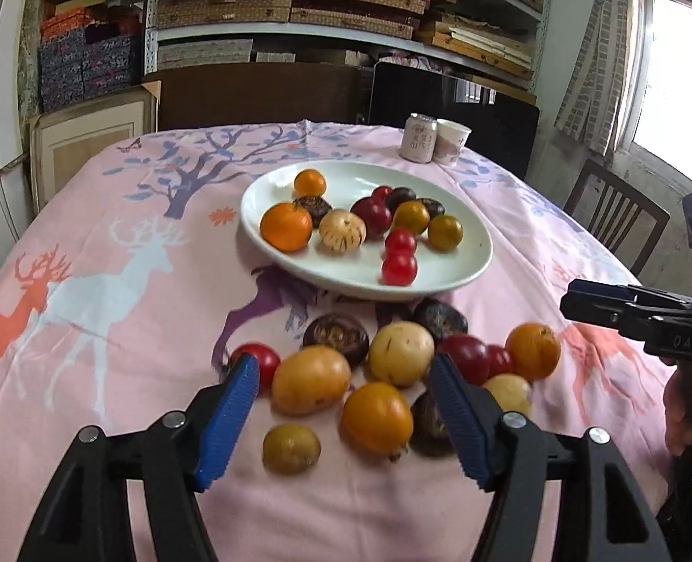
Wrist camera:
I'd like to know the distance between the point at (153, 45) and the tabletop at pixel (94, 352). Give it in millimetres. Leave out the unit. 1298
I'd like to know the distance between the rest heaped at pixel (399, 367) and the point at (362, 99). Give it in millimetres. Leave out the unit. 1283
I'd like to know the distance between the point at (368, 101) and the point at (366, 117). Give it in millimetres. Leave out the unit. 80
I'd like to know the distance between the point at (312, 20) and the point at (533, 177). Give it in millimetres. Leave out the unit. 1415
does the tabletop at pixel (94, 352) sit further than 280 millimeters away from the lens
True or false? false
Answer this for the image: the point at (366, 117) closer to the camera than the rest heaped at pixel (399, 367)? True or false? false
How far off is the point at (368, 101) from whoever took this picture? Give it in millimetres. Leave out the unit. 1176
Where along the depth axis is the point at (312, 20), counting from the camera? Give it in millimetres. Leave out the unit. 918
